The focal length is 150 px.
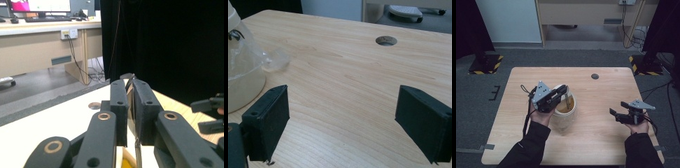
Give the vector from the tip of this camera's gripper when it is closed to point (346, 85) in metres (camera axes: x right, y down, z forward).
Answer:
(0.009, -0.003, 0.155)

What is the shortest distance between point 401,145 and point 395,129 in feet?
0.071

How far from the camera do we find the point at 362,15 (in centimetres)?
151.5

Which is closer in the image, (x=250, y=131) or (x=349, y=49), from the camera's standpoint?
(x=250, y=131)

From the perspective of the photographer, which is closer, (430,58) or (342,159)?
(342,159)

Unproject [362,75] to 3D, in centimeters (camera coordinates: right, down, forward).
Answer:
(4.2, -1.6, 28.6)

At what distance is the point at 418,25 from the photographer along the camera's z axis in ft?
5.600

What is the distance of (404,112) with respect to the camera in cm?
9.3

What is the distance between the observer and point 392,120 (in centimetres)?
21.4

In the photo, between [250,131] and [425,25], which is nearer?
[250,131]

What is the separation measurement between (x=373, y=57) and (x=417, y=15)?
1.704 meters

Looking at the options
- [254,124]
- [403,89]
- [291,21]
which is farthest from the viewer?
[291,21]

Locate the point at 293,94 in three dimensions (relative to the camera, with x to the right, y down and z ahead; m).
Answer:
(-0.082, 0.018, 0.261)

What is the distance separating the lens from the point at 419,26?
1689mm

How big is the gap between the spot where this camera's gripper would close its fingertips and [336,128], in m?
0.111

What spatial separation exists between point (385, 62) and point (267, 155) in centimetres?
28.1

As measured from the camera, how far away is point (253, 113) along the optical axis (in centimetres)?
6.5

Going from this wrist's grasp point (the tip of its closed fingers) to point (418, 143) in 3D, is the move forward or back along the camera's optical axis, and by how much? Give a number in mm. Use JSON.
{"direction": "back", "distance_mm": 30}

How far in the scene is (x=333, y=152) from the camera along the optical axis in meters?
0.187

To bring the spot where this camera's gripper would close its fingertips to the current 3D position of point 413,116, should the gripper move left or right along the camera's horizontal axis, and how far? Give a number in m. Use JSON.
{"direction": "right", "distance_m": 0.039}

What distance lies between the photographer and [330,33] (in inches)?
16.46

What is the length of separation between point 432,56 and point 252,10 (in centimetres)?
130.6

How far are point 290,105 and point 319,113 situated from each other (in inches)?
2.08

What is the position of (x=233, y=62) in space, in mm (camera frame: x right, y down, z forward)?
(-146, -30, 199)

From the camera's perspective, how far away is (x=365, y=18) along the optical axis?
1.547 meters

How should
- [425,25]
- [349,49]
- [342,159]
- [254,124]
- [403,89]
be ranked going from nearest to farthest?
[254,124] < [403,89] < [342,159] < [349,49] < [425,25]

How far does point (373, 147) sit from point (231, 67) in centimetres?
21.4
